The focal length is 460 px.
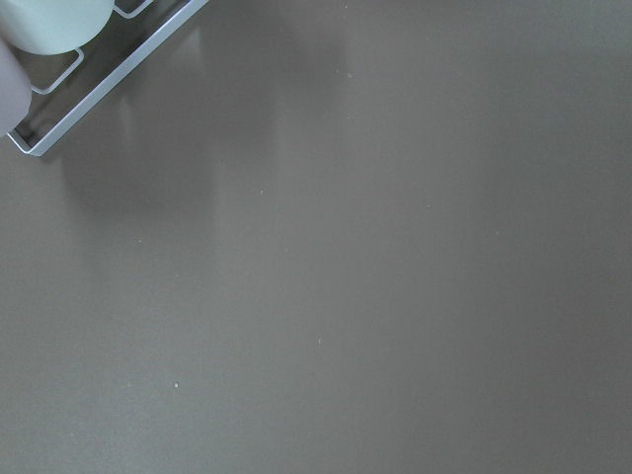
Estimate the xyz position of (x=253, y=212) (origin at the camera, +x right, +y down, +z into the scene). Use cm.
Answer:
(-4.8, -2.1, 35.2)

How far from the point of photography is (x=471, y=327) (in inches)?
13.59

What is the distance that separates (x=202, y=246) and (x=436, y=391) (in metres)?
0.209

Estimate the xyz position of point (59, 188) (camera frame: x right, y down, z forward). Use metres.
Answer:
(-0.200, -0.040, 0.358)

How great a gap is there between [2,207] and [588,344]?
1.514 ft

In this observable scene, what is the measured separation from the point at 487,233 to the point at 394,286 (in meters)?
0.080

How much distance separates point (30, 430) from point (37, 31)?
29.5cm

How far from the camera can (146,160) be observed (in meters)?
0.355

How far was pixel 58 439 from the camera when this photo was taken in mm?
359

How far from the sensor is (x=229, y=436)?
0.354 m

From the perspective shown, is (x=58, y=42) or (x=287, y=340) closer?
(x=58, y=42)

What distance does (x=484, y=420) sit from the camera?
0.345 meters

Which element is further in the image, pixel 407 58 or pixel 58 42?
pixel 407 58

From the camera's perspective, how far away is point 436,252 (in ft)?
1.134

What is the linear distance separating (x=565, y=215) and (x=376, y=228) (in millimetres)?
140

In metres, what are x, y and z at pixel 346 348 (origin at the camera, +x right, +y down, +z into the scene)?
(0.023, 0.082, 0.349)

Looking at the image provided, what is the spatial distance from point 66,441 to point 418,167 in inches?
13.64

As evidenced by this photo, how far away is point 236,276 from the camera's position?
0.353 meters

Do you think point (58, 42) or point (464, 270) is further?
point (464, 270)

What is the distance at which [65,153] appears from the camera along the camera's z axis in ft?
1.173

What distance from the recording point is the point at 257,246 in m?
0.352
